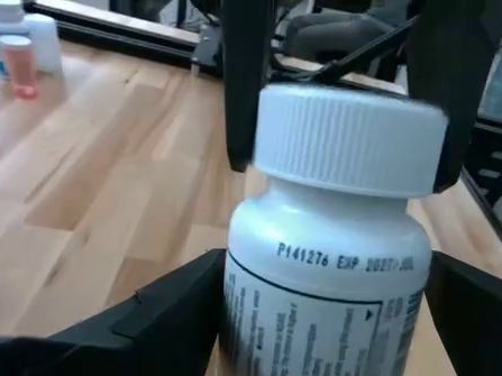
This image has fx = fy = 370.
Query: Suppose the left side of the image were blacked out. Would the small white medicine bottle at (x=328, y=262) be hidden?
Result: no
Query: Which way, right or left, should you tell someone standing behind the camera and facing the same way to turn so the small white medicine bottle at (x=328, y=262) is straight ahead?
Result: right
